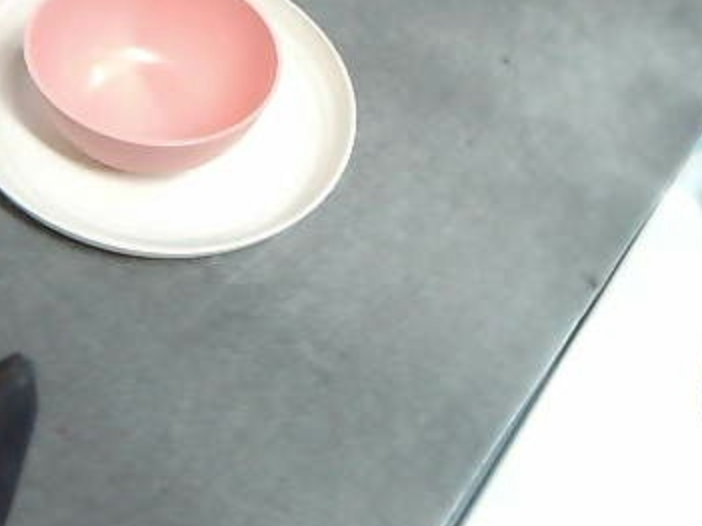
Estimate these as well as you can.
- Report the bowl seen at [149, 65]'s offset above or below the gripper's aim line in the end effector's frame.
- 2.1in down
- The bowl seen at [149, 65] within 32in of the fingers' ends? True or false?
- True
